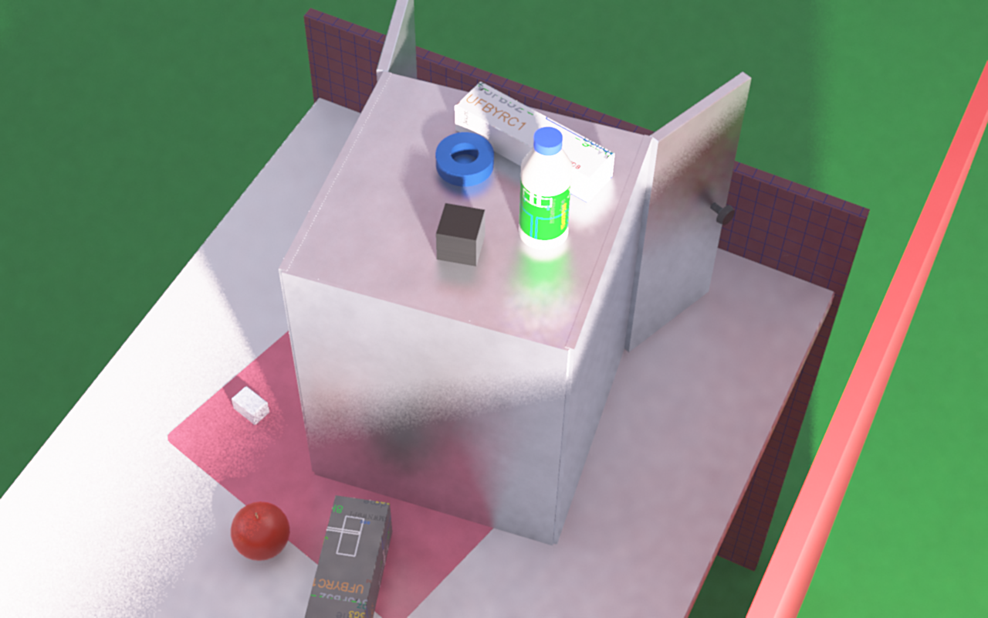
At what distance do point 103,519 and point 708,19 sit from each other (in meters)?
2.29

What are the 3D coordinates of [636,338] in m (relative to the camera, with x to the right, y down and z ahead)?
(0.195, 0.041, 2.090)

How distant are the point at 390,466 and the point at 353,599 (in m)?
0.18

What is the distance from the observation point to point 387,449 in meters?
1.87

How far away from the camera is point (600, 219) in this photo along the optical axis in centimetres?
169.4

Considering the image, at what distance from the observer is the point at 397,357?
1701 mm

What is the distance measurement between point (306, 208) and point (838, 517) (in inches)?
50.04

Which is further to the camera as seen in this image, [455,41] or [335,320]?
[455,41]

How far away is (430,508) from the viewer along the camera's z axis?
6.411ft

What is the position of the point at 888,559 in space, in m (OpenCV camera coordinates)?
(0.739, 0.470, 2.868)

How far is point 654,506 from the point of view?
6.437 feet

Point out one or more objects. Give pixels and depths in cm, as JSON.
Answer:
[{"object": "block", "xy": [460, 234], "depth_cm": 162.2}]

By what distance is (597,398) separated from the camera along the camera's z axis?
6.371 ft

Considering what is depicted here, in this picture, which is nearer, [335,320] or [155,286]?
[335,320]

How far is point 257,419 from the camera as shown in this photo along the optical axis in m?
2.02

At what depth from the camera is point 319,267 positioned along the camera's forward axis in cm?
164.9

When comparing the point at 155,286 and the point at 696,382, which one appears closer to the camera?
the point at 696,382

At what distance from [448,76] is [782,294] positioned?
0.57m
